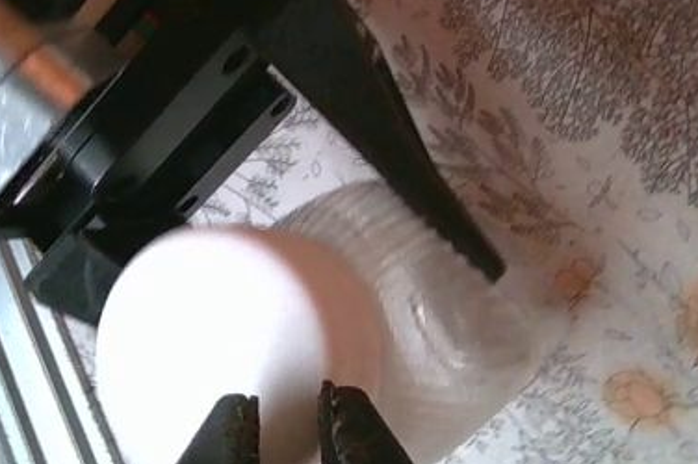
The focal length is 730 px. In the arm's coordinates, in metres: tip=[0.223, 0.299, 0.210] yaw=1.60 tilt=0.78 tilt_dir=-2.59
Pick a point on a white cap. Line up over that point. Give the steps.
White cap: at (258, 312)
Spot straight below the gripper: (419, 388)
Offset right in the image ≈ -0.003 m
Offset up in the image ≈ 0.015 m
Image right, in the arm's axes = (cos(yaw), sin(yaw)) = (cos(1.60), sin(1.60)) = (-0.029, 1.000)
Image up, in the arm's axes = (-sin(yaw), cos(yaw)) = (-1.000, -0.029)
Move = offset right × image right + offset up × image up = -0.003 × (-0.029, 1.000) + 0.015 × (-1.000, -0.029) = (-0.015, -0.003) m
Target = tip + move = (0.223, 0.299) + (-0.015, -0.003) = (0.208, 0.296) m
Length of the move = √((-0.015)² + (-0.003)²) = 0.015 m
Already lined up (within 0.02 m)? 0.015 < 0.02, so yes
